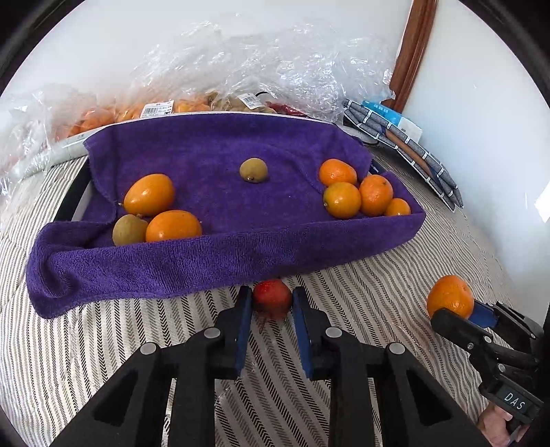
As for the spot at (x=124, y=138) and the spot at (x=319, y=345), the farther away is the spot at (x=124, y=138).
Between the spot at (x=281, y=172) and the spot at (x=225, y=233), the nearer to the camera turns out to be the spot at (x=225, y=233).
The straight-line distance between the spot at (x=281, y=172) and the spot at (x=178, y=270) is 15.4 cm.
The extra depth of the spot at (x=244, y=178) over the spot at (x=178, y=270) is 8.4 cm.
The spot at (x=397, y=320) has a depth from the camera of 13.4 cm.
